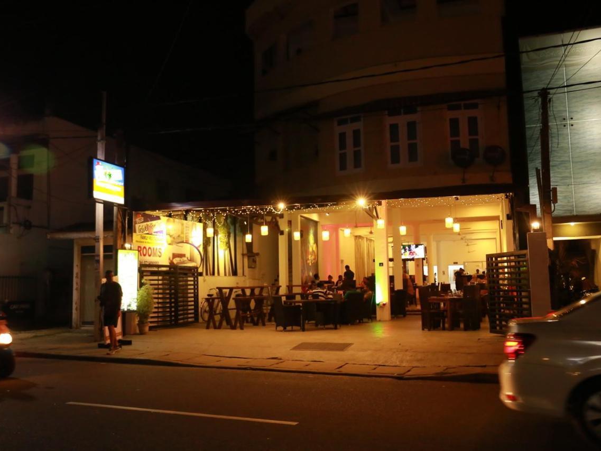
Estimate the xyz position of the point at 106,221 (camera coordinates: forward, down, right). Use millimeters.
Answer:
(20749, -157, -7225)

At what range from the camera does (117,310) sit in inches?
502

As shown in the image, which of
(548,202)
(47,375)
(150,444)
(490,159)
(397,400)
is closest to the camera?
(150,444)

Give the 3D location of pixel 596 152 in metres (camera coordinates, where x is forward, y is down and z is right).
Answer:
(18.04, -2.33, 9.45)

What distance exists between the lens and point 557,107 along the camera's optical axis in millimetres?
18367

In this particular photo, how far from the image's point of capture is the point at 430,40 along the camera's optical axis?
18.9 metres

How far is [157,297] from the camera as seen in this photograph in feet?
57.4

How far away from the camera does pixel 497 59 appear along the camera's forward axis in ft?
61.1

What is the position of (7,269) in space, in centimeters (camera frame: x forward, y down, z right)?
(1965, 155, -1036)

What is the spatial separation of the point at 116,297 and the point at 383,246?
901 cm

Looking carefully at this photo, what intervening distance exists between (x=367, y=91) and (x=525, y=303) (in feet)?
32.3

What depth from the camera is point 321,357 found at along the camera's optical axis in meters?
11.7

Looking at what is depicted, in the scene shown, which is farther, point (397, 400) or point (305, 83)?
point (305, 83)

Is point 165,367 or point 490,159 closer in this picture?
point 165,367

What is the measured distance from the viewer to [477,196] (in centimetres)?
1607

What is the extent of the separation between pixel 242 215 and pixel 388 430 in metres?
15.6

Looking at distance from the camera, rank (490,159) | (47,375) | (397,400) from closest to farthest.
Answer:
(397,400) < (47,375) < (490,159)

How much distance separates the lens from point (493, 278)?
14.1 metres

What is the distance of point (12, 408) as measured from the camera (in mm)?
7135

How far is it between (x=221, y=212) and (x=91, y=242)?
4.33 m

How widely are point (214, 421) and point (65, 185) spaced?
1766cm

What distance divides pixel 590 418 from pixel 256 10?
850 inches

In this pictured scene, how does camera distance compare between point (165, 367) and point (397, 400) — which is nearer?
point (397, 400)
